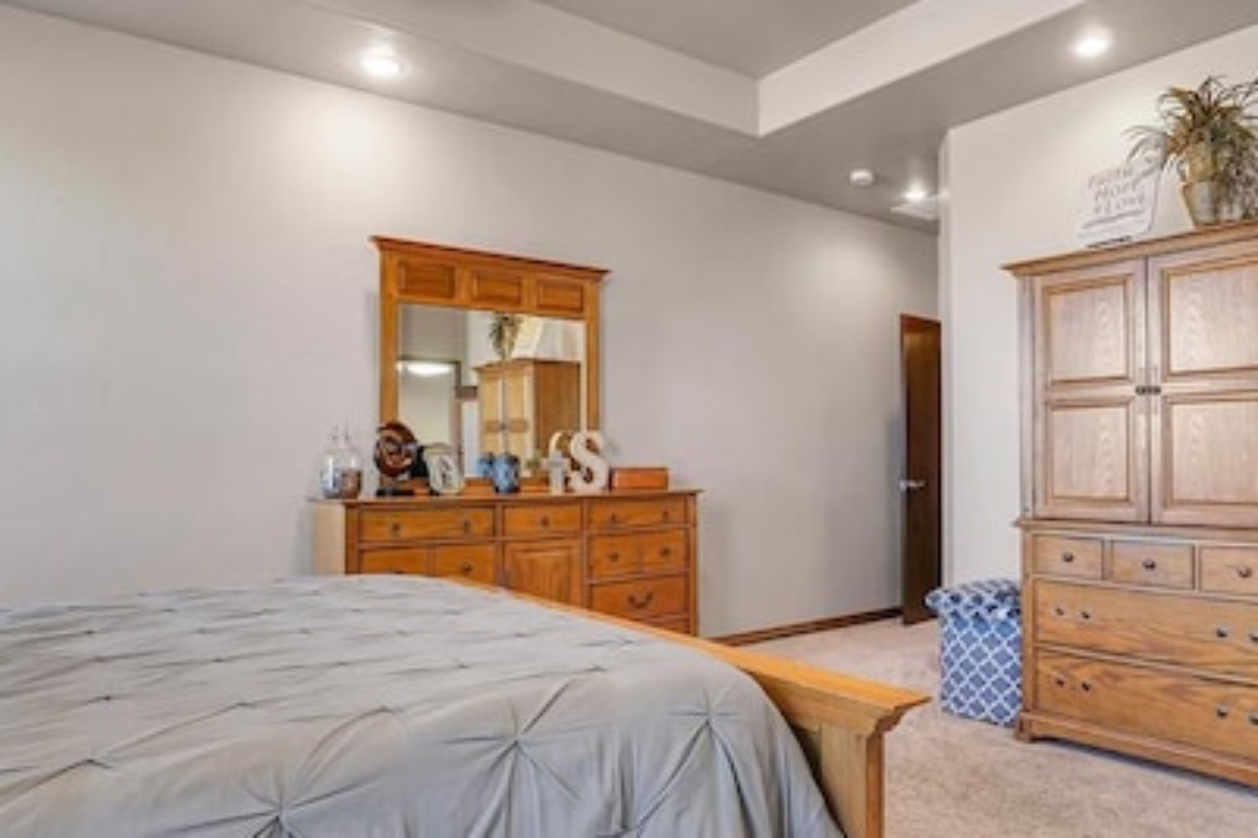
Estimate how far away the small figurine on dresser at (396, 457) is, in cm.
402.7
